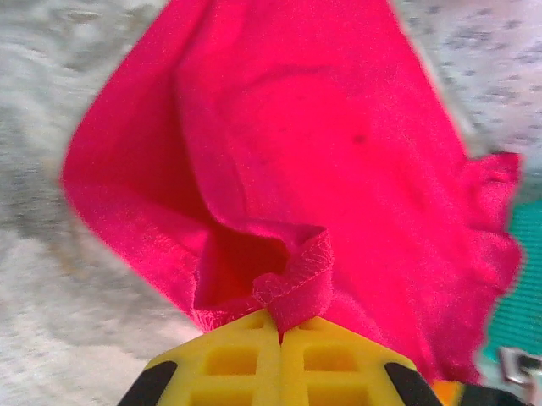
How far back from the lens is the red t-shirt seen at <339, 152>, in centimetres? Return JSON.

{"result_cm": 31.7}

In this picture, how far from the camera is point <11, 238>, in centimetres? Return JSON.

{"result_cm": 17.1}

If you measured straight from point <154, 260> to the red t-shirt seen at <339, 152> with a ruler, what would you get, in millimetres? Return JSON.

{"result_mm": 195}

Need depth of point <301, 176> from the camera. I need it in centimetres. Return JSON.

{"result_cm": 29.2}

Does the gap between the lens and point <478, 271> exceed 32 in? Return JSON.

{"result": false}

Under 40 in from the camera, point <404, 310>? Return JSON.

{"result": true}

